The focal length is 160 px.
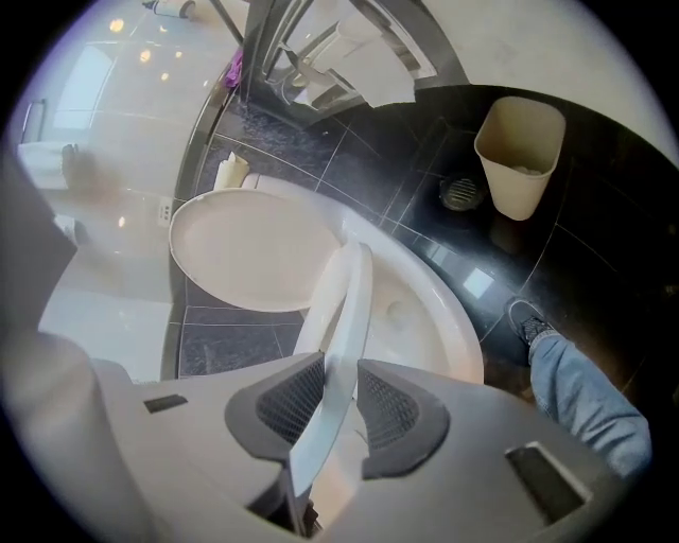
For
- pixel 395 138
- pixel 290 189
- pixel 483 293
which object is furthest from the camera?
pixel 395 138

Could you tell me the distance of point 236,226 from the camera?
345 millimetres

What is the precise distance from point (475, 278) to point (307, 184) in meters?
0.726

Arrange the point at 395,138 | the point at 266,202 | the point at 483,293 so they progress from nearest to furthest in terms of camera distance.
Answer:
1. the point at 266,202
2. the point at 483,293
3. the point at 395,138

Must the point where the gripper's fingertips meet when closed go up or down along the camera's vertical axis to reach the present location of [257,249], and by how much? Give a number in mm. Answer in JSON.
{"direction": "up", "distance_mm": 125}

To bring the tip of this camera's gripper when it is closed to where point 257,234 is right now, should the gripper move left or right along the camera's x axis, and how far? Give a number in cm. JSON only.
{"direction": "left", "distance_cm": 20.2}

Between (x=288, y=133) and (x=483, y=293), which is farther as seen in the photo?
(x=483, y=293)

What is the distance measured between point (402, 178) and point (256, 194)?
0.749 metres

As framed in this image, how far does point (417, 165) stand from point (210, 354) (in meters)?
1.269

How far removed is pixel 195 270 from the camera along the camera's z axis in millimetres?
357

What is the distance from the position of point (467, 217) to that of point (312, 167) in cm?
63.5

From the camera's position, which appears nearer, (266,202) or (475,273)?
(266,202)

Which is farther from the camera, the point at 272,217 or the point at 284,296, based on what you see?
the point at 284,296

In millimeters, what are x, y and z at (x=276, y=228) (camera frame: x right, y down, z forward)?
(-160, -121, 378)

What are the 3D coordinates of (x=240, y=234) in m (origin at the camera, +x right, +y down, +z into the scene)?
(-0.250, -0.105, 0.359)

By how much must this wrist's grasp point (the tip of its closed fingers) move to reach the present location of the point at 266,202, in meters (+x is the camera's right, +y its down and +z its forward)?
(-0.162, -0.226, 0.227)

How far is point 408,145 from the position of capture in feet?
2.046

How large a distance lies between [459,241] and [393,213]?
0.370 meters

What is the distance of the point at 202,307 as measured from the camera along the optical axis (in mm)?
604

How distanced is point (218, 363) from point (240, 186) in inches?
23.86

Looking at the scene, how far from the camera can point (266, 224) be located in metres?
0.365

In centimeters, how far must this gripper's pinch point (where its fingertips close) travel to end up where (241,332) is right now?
70.6

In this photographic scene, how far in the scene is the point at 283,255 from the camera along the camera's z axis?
0.423 m

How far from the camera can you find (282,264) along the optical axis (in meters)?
0.438

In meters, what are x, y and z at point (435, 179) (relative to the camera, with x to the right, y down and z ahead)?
(0.451, -0.459, 0.625)

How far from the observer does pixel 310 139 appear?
458 mm

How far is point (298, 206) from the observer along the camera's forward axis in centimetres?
36.2
